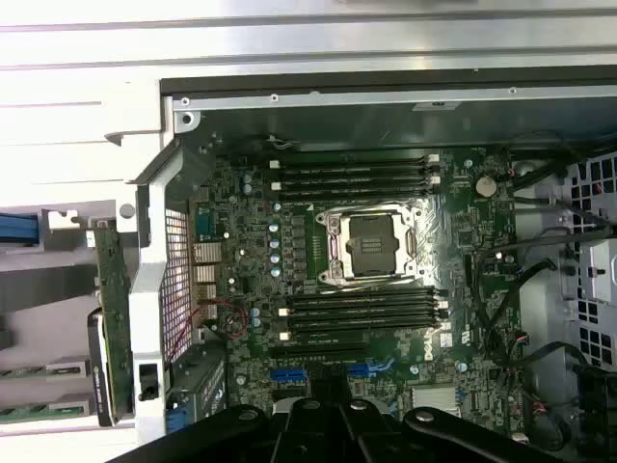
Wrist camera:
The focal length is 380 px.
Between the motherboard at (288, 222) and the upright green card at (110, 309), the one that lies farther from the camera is the motherboard.
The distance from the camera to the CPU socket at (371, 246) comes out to 14 inches.
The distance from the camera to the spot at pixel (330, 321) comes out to 14 inches.
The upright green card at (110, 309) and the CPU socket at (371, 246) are 9 inches apart.
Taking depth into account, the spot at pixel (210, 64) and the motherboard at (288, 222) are 7 inches apart.
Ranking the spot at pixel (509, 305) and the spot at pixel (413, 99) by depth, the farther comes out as the spot at pixel (509, 305).
